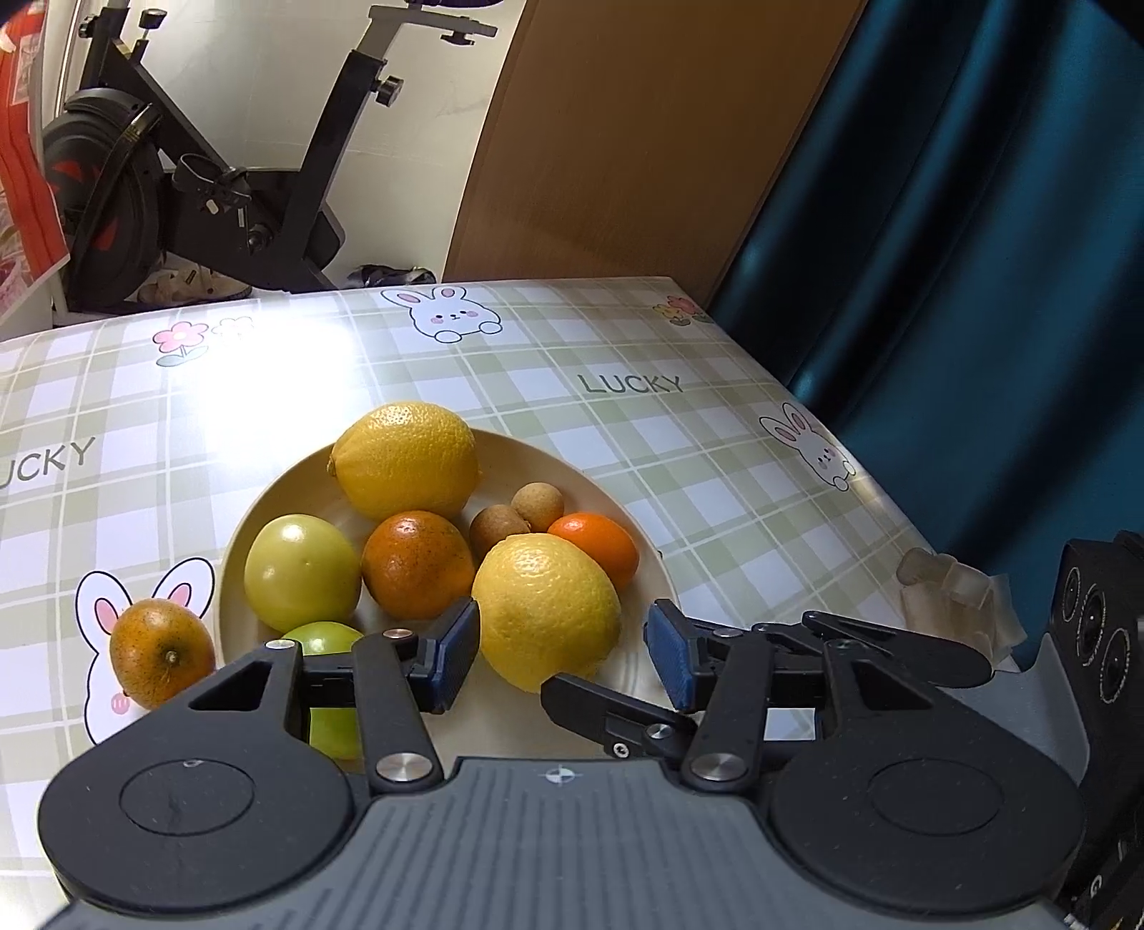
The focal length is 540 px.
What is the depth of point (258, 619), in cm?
17.7
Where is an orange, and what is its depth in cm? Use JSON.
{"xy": [415, 560], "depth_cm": 18.8}
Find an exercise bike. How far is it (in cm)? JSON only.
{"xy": [264, 227], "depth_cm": 75.6}
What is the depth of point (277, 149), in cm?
88.5
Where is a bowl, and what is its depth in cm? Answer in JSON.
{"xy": [494, 718], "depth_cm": 19.4}
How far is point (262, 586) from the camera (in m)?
0.164
